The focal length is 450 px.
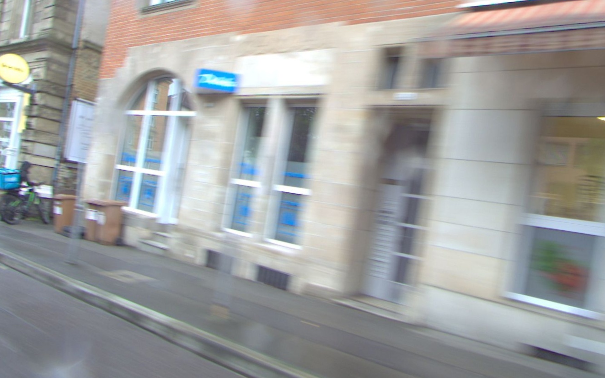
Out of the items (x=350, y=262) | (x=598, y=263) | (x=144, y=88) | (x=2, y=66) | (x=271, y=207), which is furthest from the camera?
(x=2, y=66)

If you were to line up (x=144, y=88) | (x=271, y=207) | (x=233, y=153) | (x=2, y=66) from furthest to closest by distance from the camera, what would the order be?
(x=2, y=66), (x=144, y=88), (x=233, y=153), (x=271, y=207)

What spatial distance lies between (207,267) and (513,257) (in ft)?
17.2

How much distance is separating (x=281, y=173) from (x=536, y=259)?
4257mm

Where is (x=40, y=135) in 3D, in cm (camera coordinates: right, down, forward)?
(-752, -147, 1357)

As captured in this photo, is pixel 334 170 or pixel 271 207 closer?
pixel 334 170

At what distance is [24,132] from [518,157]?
13869mm

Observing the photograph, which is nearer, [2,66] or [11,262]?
[11,262]

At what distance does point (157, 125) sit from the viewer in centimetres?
1247

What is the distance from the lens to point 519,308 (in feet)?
16.0

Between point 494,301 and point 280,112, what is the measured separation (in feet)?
14.7

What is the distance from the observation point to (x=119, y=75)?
36.4 feet

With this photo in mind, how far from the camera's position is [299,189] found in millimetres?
7432

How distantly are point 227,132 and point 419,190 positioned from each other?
3.71 metres

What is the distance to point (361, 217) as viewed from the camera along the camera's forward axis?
6651 millimetres

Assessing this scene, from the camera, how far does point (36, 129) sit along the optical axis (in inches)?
533

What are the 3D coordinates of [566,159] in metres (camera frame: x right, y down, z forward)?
(4.92, -0.53, 8.18)

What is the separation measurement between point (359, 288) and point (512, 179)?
9.64 ft

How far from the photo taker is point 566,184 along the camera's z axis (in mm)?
8102

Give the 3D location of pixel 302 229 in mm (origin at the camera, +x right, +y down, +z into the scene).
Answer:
(-4, 605, 6994)

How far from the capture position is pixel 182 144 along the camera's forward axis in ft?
33.3

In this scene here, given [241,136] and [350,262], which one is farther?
[241,136]

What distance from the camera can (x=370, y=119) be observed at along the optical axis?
6598mm
